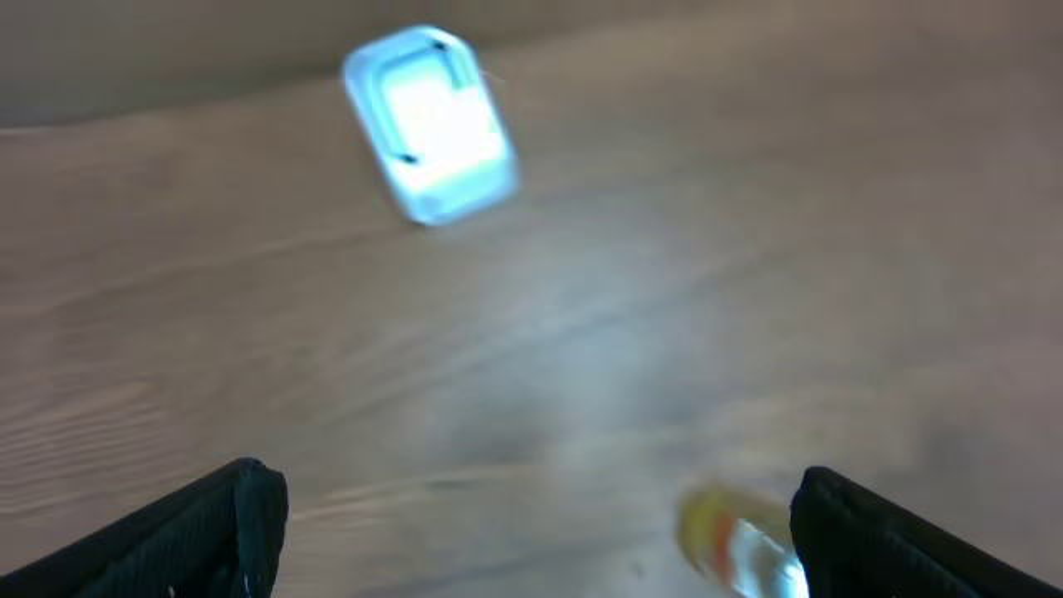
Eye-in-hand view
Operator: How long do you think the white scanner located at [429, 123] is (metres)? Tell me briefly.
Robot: Taking its longest dimension, the white scanner located at [429, 123] measures about 0.147 metres.
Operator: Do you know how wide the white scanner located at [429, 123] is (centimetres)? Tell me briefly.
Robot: Measured across, the white scanner located at [429, 123] comes to 10.0 centimetres.
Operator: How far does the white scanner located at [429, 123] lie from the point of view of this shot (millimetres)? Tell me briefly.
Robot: In this image, the depth of the white scanner located at [429, 123] is roughly 409 millimetres.
